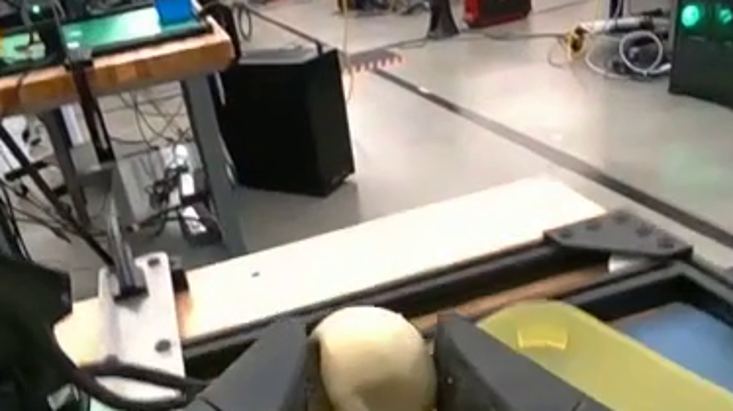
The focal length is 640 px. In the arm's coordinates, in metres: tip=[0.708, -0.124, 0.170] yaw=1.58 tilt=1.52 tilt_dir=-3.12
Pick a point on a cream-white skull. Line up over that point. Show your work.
Cream-white skull: pixel (361, 392)
Spot straight below the gripper: (369, 358)
Offset right in the image ≈ -0.002 m
Offset up in the image ≈ -0.012 m
Image right, in the arm's axes = (cos(yaw), sin(yaw)) = (cos(1.58), sin(1.58)) = (-0.009, 1.000)
Image up, in the arm's axes = (-sin(yaw), cos(yaw)) = (-1.000, -0.009)
Move = offset right × image right + offset up × image up = -0.002 × (-0.009, 1.000) + (-0.012) × (-1.000, -0.009) = (0.012, -0.002) m
Goal = tip + move = (0.708, -0.124) + (0.012, -0.002) = (0.720, -0.126) m
Distance to move = √(0.012² + (-0.002)²) = 0.012 m
Lined up before moving (within 0.02 m)? 0.012 < 0.02, so yes
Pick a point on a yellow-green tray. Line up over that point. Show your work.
Yellow-green tray: pixel (665, 398)
Spot straight below the gripper: (369, 358)
Offset right in the image ≈ 0.102 m
Offset up in the image ≈ 0.094 m (measured parallel to the ground, though from here the point appears below the landing spot)
Image right, in the arm's axes = (cos(yaw), sin(yaw)) = (cos(1.58), sin(1.58)) = (-0.009, 1.000)
Image up, in the arm's axes = (-sin(yaw), cos(yaw)) = (-1.000, -0.009)
Move = offset right × image right + offset up × image up = 0.102 × (-0.009, 1.000) + 0.094 × (-1.000, -0.009) = (-0.095, 0.101) m
Goal = tip + move = (0.708, -0.124) + (-0.095, 0.101) = (0.613, -0.023) m
Distance to move = √((-0.095)² + 0.101²) = 0.139 m
Lined up before moving (within 0.02 m)? 0.139 ≥ 0.02, so no
